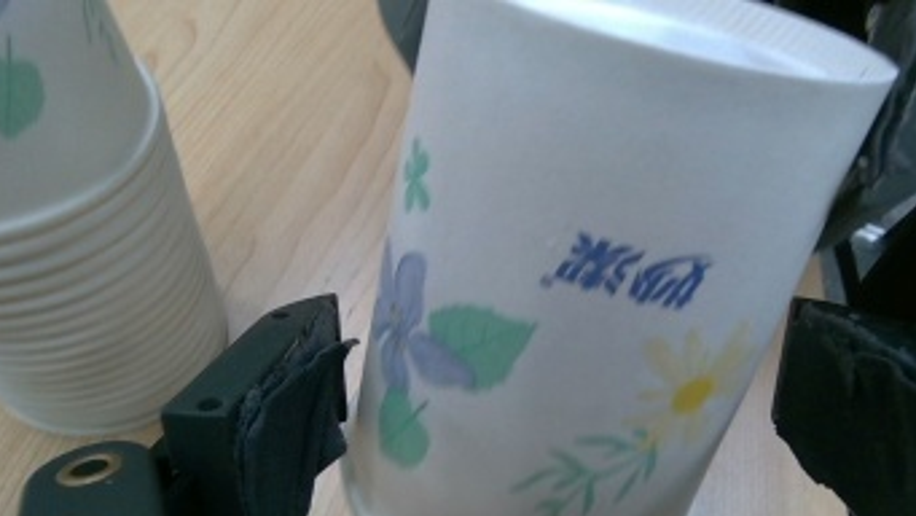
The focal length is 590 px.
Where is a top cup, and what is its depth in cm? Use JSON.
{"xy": [41, 98], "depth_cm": 10.4}
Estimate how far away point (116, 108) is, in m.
0.120
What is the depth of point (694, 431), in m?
0.079
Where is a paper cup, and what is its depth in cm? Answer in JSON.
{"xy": [635, 133], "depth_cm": 5.5}
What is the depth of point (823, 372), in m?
0.079
